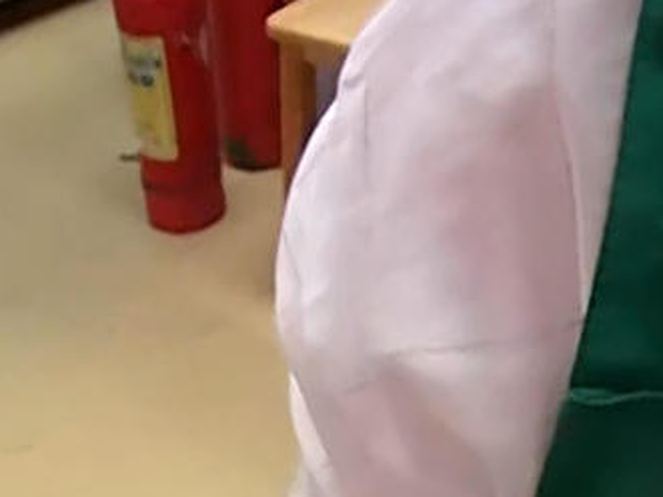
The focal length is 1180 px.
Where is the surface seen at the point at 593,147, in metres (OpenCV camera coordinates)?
(0.043, -0.017, 0.201)

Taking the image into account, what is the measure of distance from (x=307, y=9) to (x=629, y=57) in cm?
137.7

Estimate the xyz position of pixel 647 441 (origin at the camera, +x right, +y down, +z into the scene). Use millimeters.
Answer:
(53, 33, 207)

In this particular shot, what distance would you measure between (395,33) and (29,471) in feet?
4.65

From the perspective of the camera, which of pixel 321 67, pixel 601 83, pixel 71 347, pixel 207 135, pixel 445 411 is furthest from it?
pixel 207 135

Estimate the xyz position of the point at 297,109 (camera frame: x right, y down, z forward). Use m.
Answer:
(-0.045, -0.181, 1.547)

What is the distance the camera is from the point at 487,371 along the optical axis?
0.21 m

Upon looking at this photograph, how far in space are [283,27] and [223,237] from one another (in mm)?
558

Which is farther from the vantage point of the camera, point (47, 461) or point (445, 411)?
point (47, 461)

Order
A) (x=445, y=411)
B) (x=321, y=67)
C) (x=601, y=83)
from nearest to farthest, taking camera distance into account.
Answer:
1. (x=601, y=83)
2. (x=445, y=411)
3. (x=321, y=67)

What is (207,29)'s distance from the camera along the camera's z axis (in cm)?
191.9

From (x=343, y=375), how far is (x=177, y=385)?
1.52 m

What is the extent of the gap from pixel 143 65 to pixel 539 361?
1697 mm

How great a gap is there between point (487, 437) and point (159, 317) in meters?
1.61

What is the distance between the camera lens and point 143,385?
171.5 centimetres

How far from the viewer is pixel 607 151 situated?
20.1cm

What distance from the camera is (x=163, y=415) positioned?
5.556 feet

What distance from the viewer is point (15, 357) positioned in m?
1.63

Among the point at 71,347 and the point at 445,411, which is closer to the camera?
the point at 445,411

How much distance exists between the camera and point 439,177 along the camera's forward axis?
8.50 inches

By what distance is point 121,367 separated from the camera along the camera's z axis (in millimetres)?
1711

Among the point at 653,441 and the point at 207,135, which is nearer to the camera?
the point at 653,441

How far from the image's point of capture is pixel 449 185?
0.21 meters
